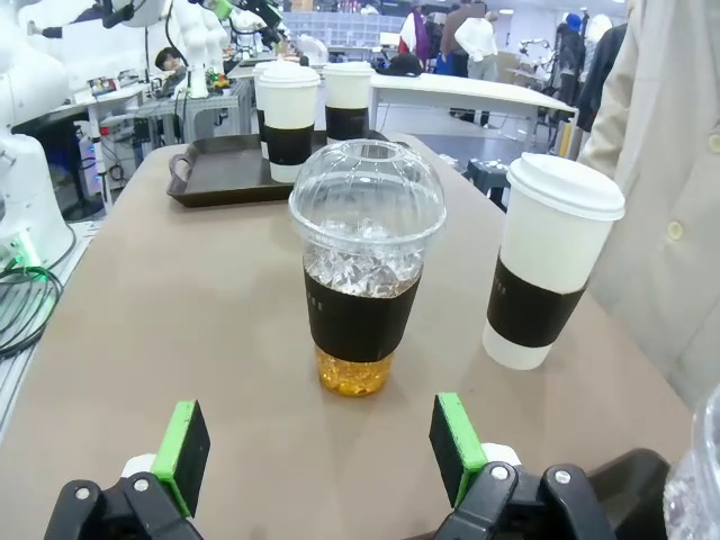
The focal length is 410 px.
**Question:** From the camera's point of view, how much farther is the spot at pixel (183, 360) than the spot at pixel (613, 516) in m? Number only.
**Answer:** 0.112

**Question:** Estimate depth: the spot at pixel (278, 79). (in m) Number only.
**Answer:** 0.516

**Question:** What's the distance between the spot at pixel (494, 173) and the spot at pixel (27, 320) in m? Number only.
**Answer:** 2.230

**Question:** What's the camera's distance to the spot at pixel (422, 128) in m? Number only.
**Answer:** 4.413

**Question:** Now determine: the spot at pixel (494, 173) or the spot at pixel (524, 16), which is farther from the camera?
**Answer:** spot at pixel (524, 16)

